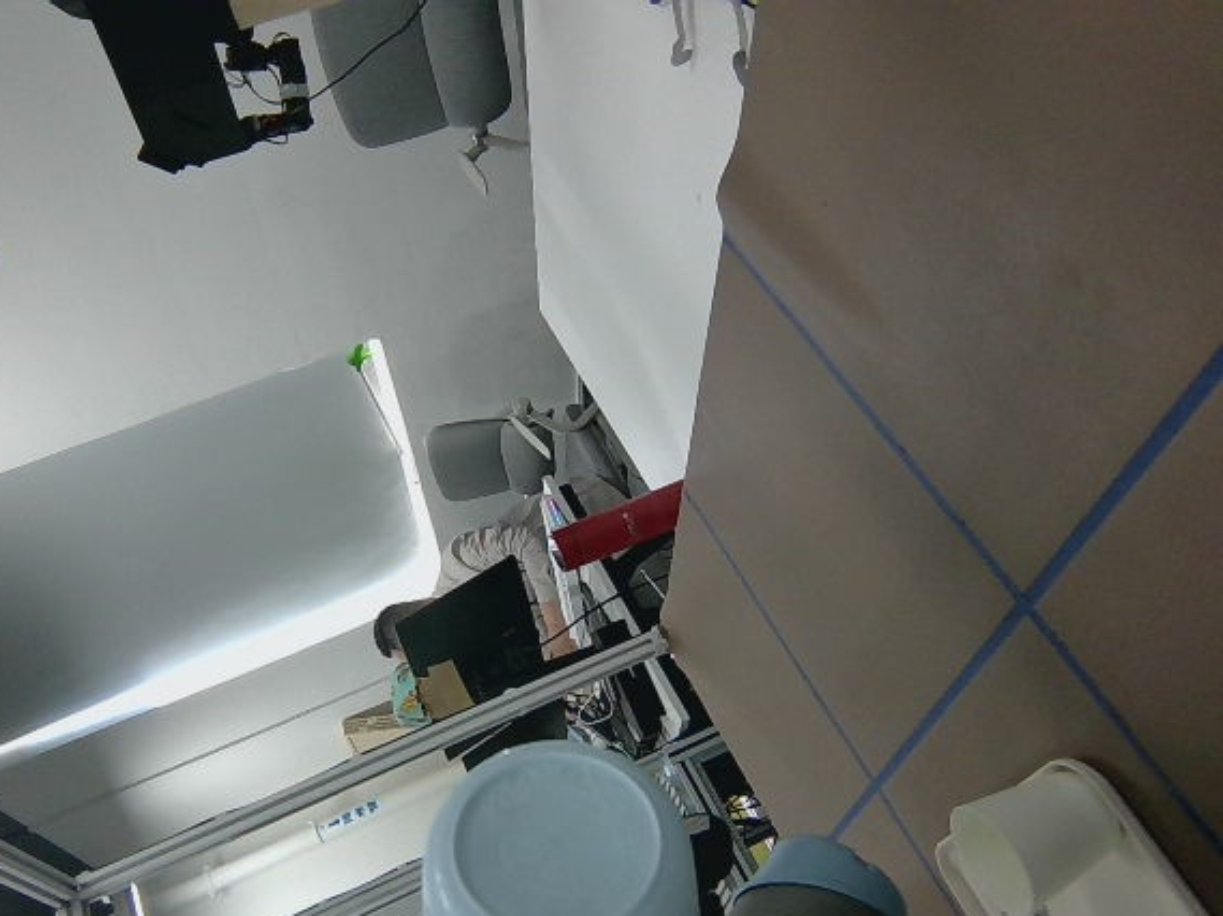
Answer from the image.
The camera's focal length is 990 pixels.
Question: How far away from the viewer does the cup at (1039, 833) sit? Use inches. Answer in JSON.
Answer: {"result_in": 25.0}

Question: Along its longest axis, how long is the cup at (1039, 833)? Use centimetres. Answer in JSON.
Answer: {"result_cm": 10.9}

